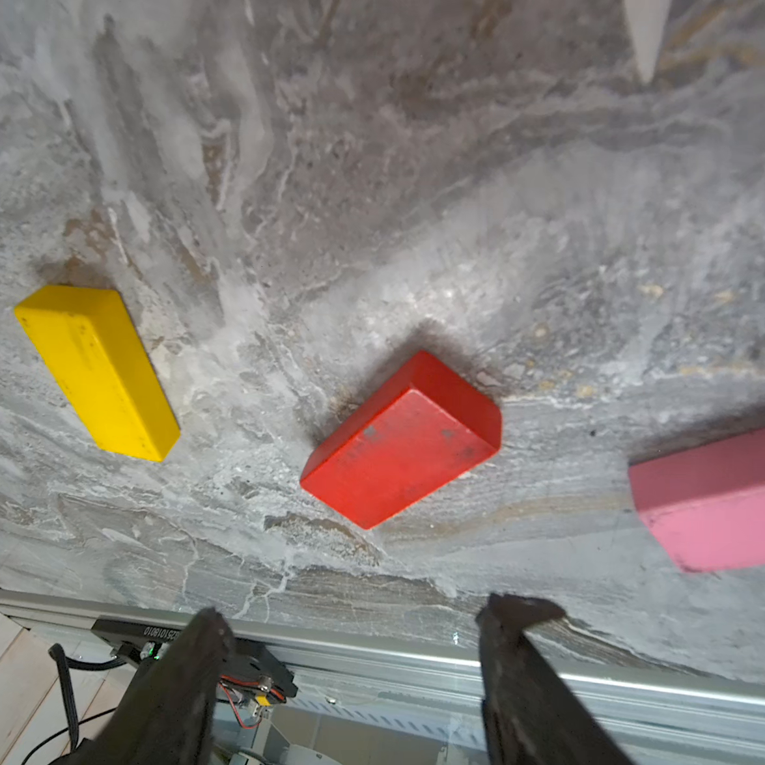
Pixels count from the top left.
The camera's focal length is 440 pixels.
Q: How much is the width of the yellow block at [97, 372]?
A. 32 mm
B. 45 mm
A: A
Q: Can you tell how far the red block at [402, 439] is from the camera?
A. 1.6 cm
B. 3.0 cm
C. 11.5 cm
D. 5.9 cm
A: C
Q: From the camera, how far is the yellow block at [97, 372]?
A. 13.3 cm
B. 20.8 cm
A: A
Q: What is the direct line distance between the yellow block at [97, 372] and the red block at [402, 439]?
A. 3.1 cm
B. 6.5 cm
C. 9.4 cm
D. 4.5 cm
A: C
